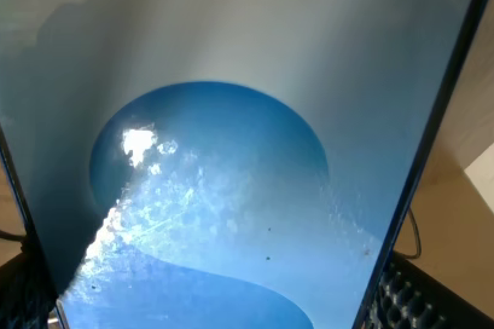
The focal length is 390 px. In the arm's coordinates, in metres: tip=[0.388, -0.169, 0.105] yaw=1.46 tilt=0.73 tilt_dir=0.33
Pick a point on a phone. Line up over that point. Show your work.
Phone: at (215, 55)
Spot straight below the gripper: (208, 271)
Error right in the picture: about 0.011 m
Error up in the picture: about 0.048 m
Picture right, in the arm's axes = (cos(yaw), sin(yaw)) = (cos(1.46), sin(1.46)) = (0.111, 0.994)
Picture up, in the arm's axes = (-sin(yaw), cos(yaw)) = (-0.994, 0.111)
Move = error right * picture right + error up * picture up = 0.011 * (0.111, 0.994) + 0.048 * (-0.994, 0.111) = (-0.046, 0.016) m
Target = tip + move = (0.388, -0.169) + (-0.046, 0.016) = (0.342, -0.153) m
Length of the move = sqrt((-0.046)^2 + 0.016^2) = 0.049 m
Lined up already (within 0.02 m)? 0.049 >= 0.02, so no
